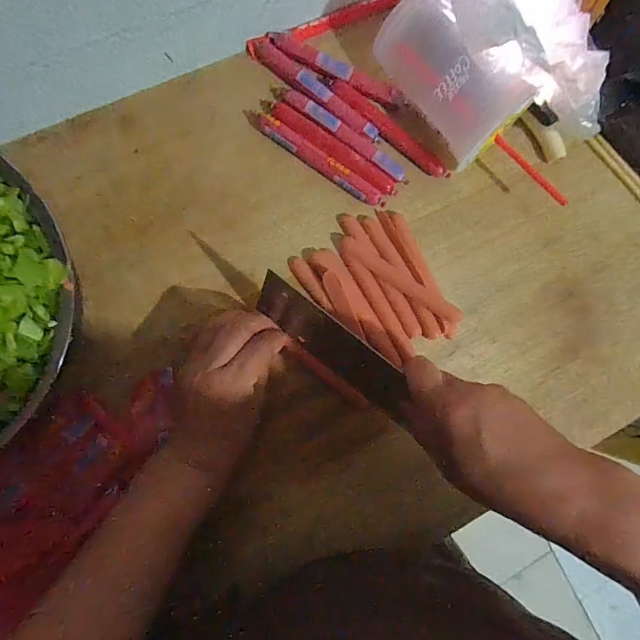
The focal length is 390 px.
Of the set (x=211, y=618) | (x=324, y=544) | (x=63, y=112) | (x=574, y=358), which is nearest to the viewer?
(x=211, y=618)

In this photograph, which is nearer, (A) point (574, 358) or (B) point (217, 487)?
(B) point (217, 487)

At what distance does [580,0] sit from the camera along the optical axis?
36.7cm

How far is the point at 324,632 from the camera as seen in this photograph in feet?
0.932

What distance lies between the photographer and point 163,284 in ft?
1.158

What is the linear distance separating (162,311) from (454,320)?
267 mm

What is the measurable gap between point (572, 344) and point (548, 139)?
0.680ft

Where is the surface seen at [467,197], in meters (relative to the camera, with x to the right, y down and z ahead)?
(0.146, -0.122, 0.389)

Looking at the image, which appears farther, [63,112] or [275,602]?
[63,112]

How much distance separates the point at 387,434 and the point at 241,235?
22.1 cm

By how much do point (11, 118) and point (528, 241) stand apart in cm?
48.3

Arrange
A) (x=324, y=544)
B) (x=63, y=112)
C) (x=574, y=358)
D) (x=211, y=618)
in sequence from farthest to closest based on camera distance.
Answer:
(x=574, y=358) → (x=63, y=112) → (x=324, y=544) → (x=211, y=618)

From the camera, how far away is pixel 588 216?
404mm

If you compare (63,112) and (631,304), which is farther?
(631,304)

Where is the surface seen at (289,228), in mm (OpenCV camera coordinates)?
(-29, -87, 371)

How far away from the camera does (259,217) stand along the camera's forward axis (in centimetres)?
36.9

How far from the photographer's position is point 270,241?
367mm

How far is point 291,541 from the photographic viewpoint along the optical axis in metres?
0.311

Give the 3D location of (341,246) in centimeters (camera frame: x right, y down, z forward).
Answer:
(2.0, -7.0, 37.2)

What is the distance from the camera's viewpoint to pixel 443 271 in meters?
0.381

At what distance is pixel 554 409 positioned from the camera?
15.06 inches

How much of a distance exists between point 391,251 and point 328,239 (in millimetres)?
60

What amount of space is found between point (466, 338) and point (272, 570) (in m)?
0.261
